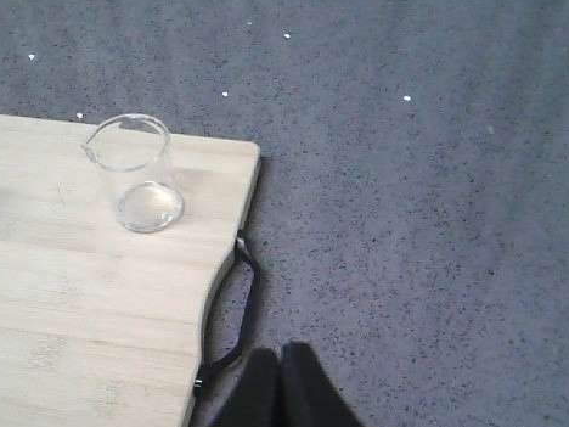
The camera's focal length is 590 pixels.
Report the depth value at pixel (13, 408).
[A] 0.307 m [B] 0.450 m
[A] 0.307 m
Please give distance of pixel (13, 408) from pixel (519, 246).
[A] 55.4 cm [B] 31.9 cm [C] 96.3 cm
[B] 31.9 cm
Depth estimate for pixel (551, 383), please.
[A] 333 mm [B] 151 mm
[A] 333 mm
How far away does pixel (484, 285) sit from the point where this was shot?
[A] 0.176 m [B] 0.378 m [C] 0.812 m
[B] 0.378 m
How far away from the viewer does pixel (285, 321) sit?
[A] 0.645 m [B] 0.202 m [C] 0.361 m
[C] 0.361 m
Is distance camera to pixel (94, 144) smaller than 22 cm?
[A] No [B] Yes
[A] No
